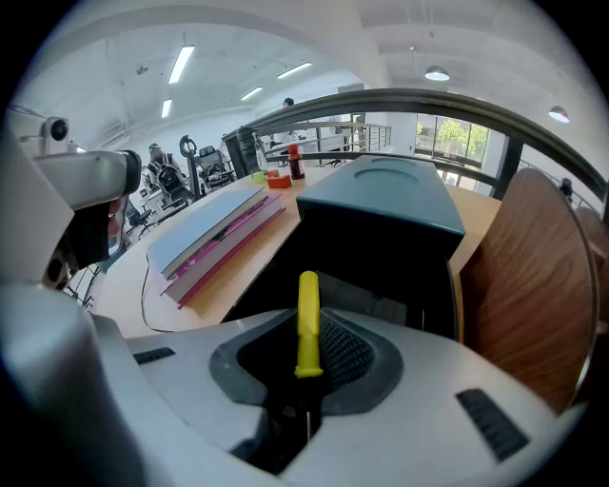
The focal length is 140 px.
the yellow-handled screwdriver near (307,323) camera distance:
9.9 cm
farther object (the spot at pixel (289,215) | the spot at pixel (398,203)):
the spot at pixel (289,215)
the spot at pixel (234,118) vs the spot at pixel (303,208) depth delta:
436.7 cm
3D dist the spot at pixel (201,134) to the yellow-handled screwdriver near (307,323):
706.5 cm
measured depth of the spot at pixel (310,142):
173.7 cm
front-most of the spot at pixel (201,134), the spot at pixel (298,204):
the spot at pixel (298,204)
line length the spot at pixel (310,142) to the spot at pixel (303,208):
204.5 cm
